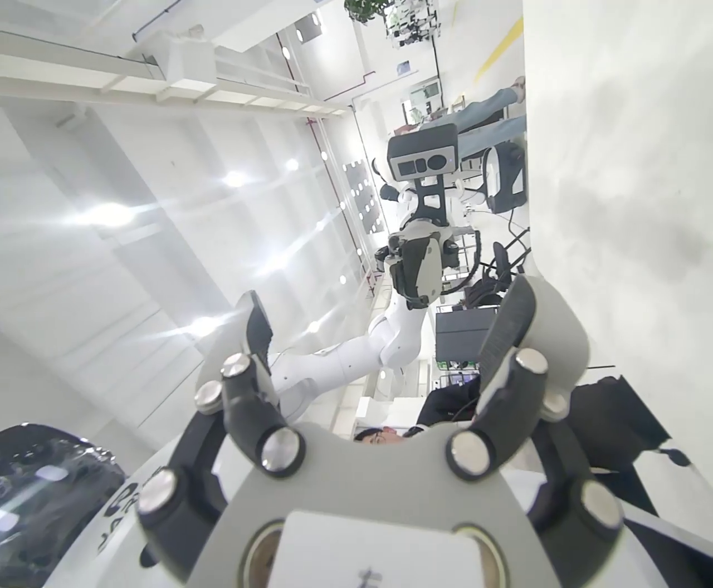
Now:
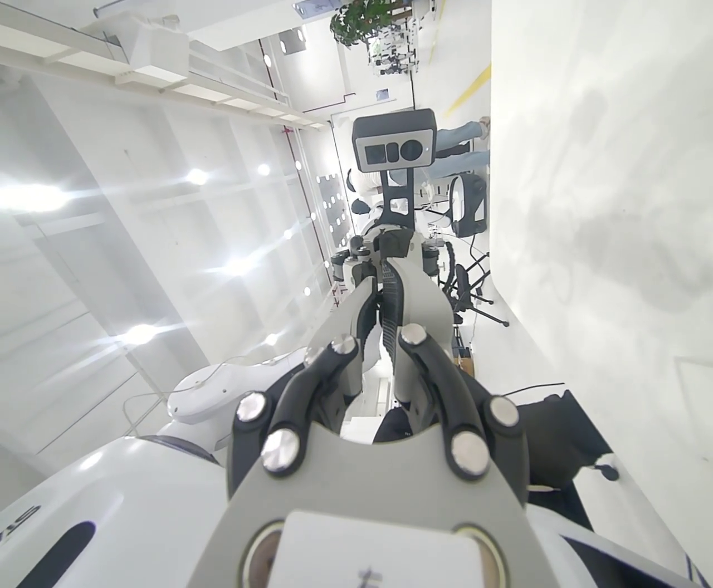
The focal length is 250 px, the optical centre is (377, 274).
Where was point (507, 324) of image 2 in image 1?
hidden
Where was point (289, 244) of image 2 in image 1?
[322, 235]
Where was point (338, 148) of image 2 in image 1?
[362, 133]
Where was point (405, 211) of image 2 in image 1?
[438, 205]
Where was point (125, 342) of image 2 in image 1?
[192, 333]
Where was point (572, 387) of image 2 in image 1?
[622, 371]
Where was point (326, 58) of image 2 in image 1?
[343, 39]
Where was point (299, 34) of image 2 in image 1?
[314, 18]
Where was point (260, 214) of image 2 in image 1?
[293, 209]
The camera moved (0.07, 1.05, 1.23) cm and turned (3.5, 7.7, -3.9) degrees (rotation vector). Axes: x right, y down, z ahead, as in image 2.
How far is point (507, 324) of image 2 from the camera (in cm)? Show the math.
Same point in image 1: hidden, so can't triangulate
Depth by eye ~ 242.7 cm
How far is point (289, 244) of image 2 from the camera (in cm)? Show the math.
Same point in image 1: (322, 235)
Lens distortion: small
Without the rotation = (322, 235) rotated by (-3.5, -7.7, 3.9) degrees = (289, 244)
Disparity in x = 289 - 289 = 0 px, too small to triangulate
Depth by eye ~ 649.7 cm
